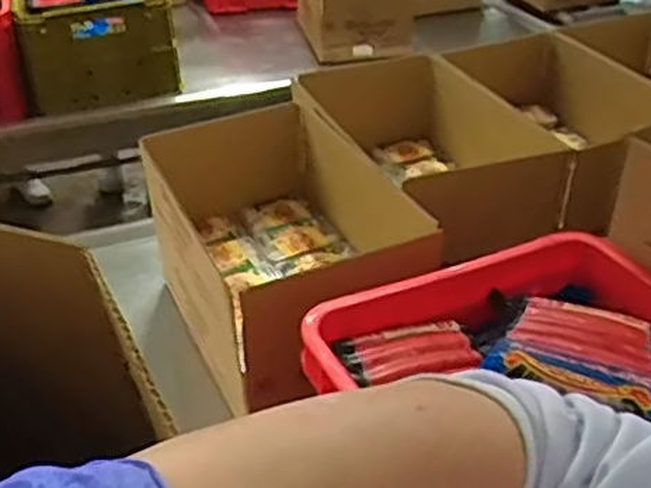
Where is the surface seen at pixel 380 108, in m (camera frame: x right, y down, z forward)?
(0.102, -0.251, 1.464)

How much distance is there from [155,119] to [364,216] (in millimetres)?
934

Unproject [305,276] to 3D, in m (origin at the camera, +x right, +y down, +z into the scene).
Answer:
(-0.021, 0.035, 0.826)

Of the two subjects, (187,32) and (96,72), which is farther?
(187,32)

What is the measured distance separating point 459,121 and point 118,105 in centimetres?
88.9

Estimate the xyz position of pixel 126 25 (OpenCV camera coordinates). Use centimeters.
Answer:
(-44.2, -48.6, 172.7)

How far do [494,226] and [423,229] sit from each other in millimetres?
189

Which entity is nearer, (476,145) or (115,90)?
(476,145)

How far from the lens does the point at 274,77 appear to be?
2051 millimetres

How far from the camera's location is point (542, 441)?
257mm

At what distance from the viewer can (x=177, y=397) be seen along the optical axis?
41.56 inches

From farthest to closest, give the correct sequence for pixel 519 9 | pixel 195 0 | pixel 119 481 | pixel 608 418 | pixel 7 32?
pixel 195 0, pixel 519 9, pixel 7 32, pixel 608 418, pixel 119 481

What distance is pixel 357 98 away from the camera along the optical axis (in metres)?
1.484

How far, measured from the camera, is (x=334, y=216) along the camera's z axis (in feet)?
3.777

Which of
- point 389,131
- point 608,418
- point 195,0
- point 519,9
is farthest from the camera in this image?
point 195,0

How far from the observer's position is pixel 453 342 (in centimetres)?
77.9

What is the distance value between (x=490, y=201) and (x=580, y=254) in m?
0.209

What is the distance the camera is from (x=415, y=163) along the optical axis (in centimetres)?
131.7

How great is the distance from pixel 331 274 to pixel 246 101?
0.880 meters

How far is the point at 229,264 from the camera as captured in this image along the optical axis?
1102 mm

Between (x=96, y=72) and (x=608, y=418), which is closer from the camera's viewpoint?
(x=608, y=418)

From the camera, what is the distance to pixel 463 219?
1102mm

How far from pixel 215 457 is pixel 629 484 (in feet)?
0.423
